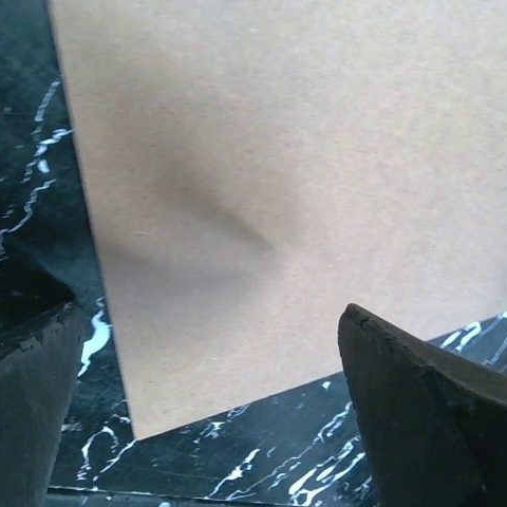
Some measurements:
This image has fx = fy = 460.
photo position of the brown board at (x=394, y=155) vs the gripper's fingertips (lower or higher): higher
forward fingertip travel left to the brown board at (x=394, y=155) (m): 0.050
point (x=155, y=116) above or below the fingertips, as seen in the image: above
